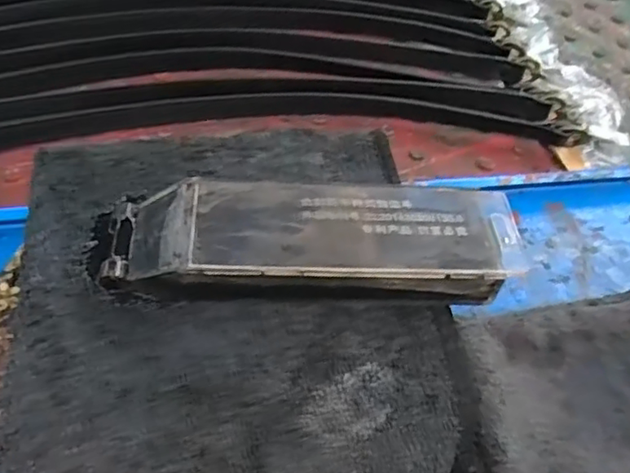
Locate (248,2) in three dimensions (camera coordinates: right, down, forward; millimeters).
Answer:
(-52, -186, 500)

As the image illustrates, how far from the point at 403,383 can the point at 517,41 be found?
0.367 metres

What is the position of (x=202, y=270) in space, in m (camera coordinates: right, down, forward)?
(-0.038, 0.011, 0.213)

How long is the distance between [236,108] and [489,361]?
254 millimetres

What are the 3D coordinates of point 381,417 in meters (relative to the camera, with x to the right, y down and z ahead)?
(0.021, 0.058, 0.202)

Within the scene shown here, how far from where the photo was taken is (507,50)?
1.597 feet

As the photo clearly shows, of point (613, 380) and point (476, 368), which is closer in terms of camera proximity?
point (476, 368)

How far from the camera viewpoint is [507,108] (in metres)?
0.448

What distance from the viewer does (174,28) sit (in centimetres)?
47.8

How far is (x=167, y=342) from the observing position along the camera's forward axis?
21.3cm

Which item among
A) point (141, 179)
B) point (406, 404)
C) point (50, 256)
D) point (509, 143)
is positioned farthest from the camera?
point (509, 143)

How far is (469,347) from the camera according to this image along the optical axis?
25.5cm

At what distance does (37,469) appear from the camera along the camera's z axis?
18.1 centimetres

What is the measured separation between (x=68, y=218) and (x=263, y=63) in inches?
10.22

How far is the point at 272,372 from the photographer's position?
0.204m

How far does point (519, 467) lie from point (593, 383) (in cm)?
6.3

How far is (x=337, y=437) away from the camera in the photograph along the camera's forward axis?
0.194m

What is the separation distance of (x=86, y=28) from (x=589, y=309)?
388mm

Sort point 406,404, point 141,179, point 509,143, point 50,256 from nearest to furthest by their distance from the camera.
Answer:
point 406,404 < point 50,256 < point 141,179 < point 509,143

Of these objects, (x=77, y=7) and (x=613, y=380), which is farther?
(x=77, y=7)

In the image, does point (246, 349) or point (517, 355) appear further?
point (517, 355)

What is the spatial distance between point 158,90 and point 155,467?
1.023ft

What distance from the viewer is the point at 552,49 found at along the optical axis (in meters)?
0.485
